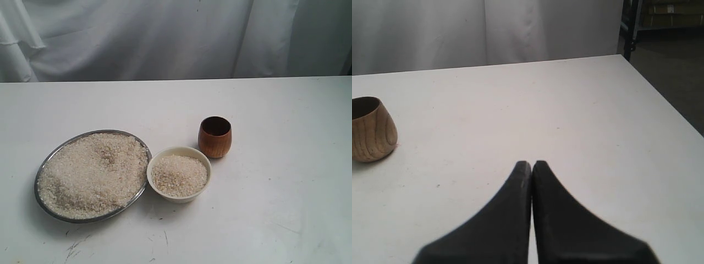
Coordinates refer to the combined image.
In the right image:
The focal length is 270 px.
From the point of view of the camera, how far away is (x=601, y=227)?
0.067m

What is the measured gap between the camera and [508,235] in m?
0.062

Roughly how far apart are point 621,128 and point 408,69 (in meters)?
0.721

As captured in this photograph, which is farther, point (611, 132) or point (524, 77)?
point (524, 77)

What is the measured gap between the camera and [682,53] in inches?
95.05

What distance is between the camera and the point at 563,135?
17.00 inches

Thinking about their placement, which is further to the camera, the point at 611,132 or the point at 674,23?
the point at 674,23

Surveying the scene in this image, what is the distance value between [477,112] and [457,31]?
428 mm

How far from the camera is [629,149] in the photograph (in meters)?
0.397

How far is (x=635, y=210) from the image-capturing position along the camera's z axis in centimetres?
31.2

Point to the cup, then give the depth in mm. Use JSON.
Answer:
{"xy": [371, 138], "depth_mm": 371}

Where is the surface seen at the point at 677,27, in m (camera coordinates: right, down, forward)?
(1.513, -0.943, 2.765)

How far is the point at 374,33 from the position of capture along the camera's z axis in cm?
82.0

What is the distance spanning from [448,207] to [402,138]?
0.173 metres

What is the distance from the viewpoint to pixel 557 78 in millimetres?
598

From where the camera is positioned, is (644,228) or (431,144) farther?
(431,144)

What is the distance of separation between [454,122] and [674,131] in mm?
361

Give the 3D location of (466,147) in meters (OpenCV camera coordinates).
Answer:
(-0.094, 0.041, 0.415)
